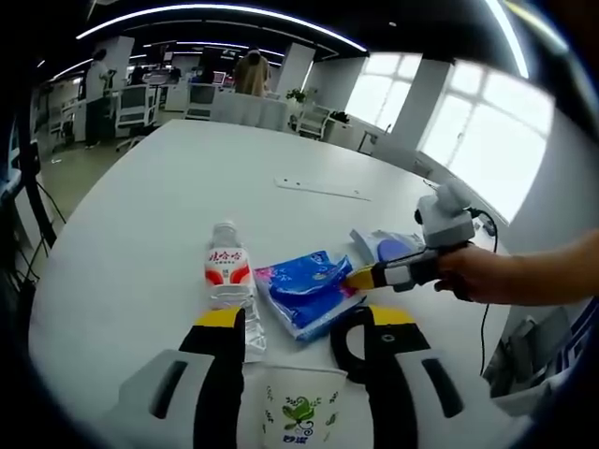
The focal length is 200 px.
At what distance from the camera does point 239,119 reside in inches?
36.25

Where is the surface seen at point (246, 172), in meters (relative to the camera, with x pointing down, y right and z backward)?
(-0.126, -0.147, -0.469)

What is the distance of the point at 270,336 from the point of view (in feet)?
0.618

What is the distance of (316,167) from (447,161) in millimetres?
2416

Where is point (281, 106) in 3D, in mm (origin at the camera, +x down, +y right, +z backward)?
(-670, -138, -988)

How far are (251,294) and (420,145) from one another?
309.3cm

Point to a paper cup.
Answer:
(299,407)

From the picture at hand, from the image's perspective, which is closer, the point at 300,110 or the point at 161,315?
the point at 161,315

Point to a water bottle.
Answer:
[227,280]

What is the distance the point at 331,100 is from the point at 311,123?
2.312 metres

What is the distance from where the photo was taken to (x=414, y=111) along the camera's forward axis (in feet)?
7.839

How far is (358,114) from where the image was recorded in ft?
12.160

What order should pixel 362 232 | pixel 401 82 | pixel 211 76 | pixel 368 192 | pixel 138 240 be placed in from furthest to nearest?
pixel 401 82 > pixel 211 76 > pixel 368 192 > pixel 362 232 > pixel 138 240

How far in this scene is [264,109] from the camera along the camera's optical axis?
0.957m

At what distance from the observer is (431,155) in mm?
2275

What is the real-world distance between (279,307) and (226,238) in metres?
0.105

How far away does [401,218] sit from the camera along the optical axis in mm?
559

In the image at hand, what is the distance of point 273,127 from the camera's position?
1029 mm

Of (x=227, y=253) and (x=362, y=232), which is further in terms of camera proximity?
(x=362, y=232)
